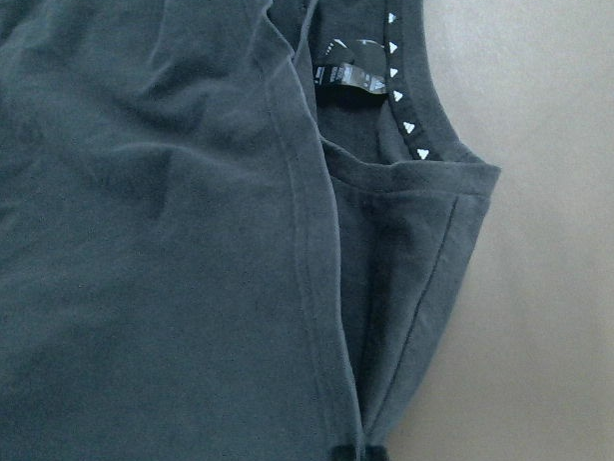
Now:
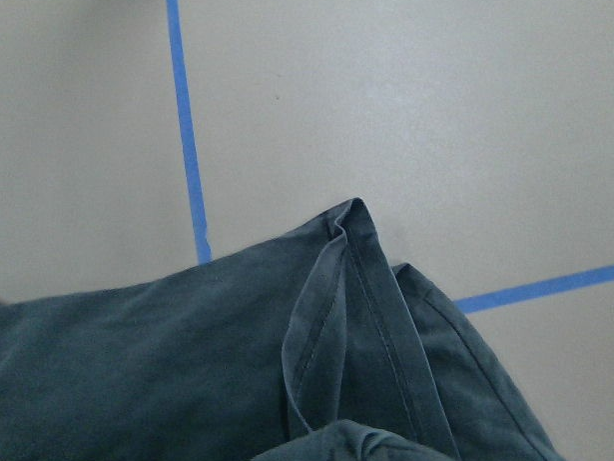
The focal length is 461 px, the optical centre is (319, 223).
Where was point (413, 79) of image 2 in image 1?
out of view
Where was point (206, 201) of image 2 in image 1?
out of view
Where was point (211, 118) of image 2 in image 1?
out of view
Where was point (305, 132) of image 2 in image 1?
out of view
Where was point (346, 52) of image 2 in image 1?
out of view
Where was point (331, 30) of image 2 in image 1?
out of view
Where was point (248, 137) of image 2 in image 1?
out of view
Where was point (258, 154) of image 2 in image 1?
out of view
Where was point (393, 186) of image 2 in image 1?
out of view
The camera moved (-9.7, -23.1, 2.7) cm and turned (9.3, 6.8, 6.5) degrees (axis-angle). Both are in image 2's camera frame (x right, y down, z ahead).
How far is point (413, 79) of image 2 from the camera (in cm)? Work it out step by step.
Same point in image 1: out of view, so can't triangulate
Depth ≈ 36.3 cm
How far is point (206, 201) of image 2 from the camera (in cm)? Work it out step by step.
Same point in image 1: out of view, so can't triangulate
Depth ≈ 33.1 cm
